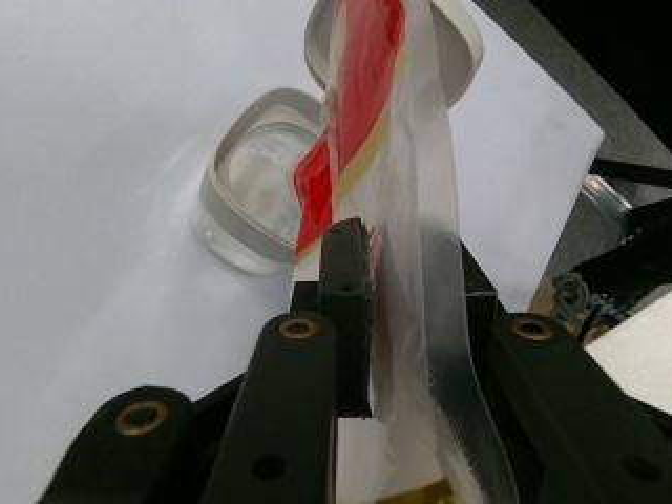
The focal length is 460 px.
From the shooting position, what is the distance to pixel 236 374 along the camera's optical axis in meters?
0.29

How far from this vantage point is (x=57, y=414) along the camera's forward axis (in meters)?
0.25

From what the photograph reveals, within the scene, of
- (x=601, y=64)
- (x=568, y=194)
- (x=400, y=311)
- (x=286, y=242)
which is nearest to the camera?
(x=400, y=311)

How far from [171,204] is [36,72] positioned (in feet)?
0.37

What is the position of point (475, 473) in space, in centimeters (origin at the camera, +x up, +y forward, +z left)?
(-3.2, 6.6, -2.0)

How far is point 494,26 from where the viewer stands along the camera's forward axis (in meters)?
0.43

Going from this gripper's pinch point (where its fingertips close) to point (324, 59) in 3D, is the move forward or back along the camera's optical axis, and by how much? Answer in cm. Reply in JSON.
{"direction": "forward", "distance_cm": 11.0}

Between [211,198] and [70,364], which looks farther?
[70,364]

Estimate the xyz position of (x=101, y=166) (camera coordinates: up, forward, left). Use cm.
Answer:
(5.3, 28.4, 14.6)

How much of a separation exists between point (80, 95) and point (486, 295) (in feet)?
0.98

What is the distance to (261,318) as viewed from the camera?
0.30m

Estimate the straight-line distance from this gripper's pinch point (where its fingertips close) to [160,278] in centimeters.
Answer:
21.2

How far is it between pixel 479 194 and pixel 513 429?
1.130ft

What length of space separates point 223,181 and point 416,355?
0.534ft

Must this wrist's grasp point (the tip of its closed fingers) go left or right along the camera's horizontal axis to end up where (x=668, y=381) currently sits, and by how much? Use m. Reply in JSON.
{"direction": "right", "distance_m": 0.061}

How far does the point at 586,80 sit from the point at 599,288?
1.12 meters

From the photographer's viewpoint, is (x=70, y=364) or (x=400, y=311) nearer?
(x=400, y=311)

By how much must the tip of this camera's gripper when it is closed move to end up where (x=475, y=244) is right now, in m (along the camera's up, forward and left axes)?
(0.008, 0.268, -0.106)

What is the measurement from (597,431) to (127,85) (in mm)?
324

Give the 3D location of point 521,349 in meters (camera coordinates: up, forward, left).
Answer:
(-0.015, 0.068, -0.028)

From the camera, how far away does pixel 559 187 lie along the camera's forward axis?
1.397 feet

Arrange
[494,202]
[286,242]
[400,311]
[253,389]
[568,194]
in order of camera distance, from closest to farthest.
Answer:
1. [253,389]
2. [400,311]
3. [286,242]
4. [494,202]
5. [568,194]

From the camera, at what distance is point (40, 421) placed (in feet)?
0.82

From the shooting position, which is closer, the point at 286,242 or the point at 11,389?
the point at 286,242

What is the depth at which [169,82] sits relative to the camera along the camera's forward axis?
1.013 ft

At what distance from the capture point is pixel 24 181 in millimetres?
267

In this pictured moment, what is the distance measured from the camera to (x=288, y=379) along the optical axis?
6.4cm
